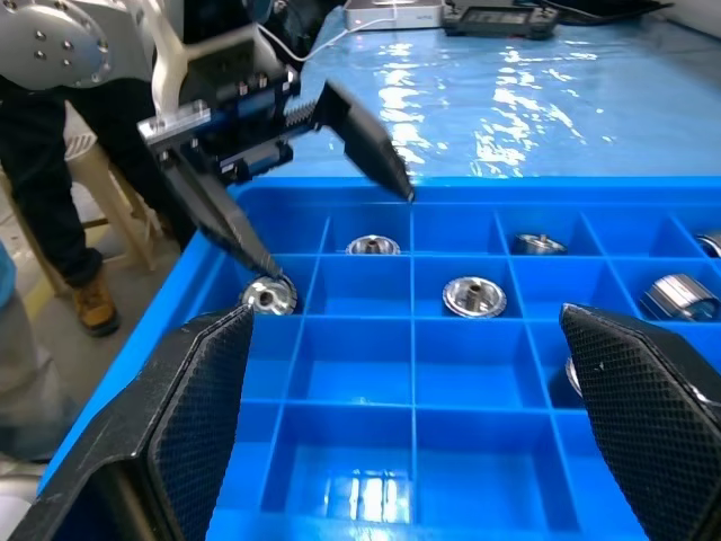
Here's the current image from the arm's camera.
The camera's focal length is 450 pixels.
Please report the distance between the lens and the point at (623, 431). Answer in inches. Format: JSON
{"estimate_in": 3.1}
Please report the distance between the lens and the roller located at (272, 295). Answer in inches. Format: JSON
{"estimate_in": 9.4}
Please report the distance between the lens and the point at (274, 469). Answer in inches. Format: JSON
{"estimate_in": 6.8}
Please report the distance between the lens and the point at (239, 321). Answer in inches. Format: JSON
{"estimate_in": 3.6}
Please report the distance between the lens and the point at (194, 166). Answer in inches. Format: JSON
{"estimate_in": 7.4}
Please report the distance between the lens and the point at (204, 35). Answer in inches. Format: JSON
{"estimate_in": 7.4}
